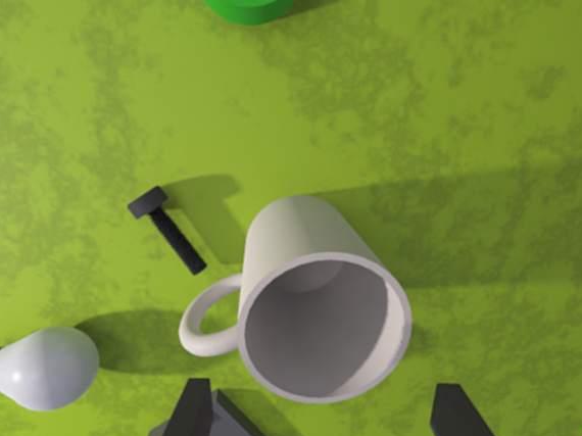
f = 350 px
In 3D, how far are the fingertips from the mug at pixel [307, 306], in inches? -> Roughly 4.1 inches
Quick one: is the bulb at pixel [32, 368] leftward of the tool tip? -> Yes
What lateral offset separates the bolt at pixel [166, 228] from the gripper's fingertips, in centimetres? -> 8.6 centimetres left
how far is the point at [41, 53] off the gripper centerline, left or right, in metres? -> 0.149 metres left
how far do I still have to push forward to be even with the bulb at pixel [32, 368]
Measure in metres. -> Roughly 0.066 metres
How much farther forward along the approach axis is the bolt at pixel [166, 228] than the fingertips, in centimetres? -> Roughly 10.6 centimetres
